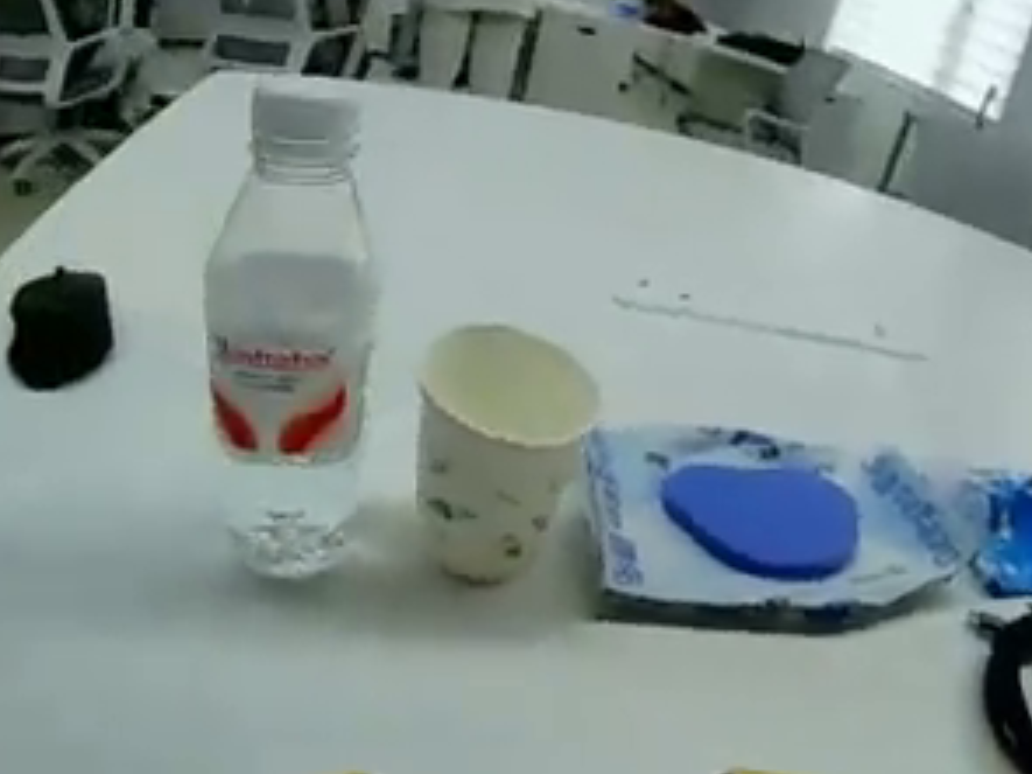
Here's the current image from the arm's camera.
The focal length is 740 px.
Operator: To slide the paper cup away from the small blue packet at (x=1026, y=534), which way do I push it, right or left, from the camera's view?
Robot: Left
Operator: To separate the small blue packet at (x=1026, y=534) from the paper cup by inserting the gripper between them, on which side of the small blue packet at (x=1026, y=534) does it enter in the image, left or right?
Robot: Left
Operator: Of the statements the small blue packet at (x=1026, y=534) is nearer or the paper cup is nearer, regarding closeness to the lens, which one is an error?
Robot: The small blue packet is nearer
